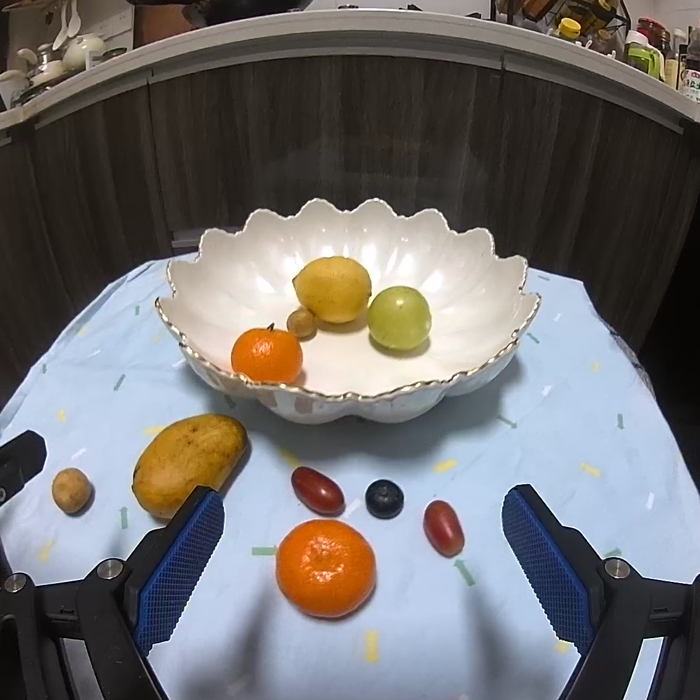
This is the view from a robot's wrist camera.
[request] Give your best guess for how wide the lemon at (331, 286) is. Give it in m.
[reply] 0.059
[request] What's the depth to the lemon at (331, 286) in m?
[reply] 0.284
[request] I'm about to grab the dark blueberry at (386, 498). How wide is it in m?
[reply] 0.021
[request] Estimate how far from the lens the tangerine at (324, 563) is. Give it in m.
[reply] 0.146
